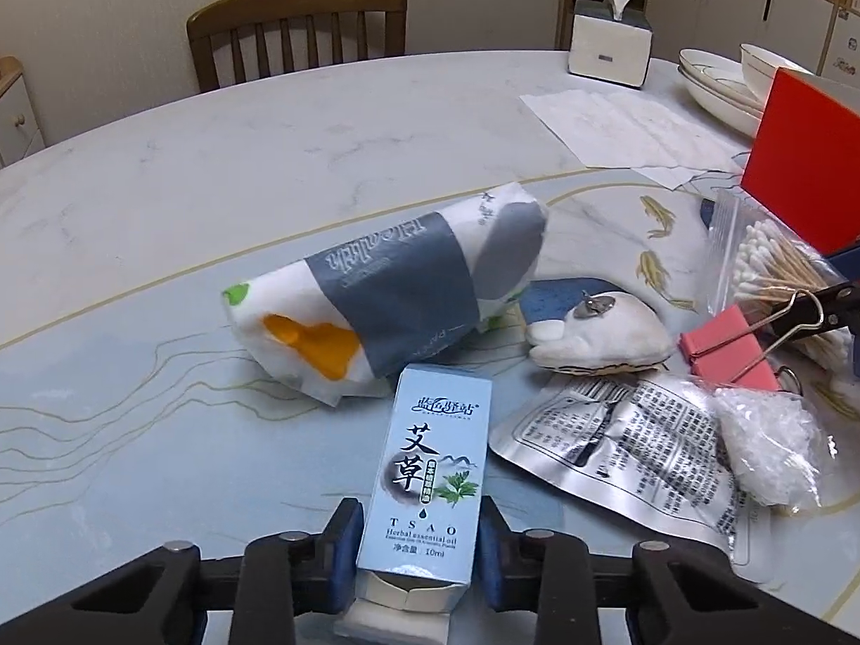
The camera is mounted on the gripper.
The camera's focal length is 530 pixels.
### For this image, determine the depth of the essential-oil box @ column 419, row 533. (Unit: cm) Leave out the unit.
13.1

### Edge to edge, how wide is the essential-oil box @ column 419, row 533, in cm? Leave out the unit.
2.9

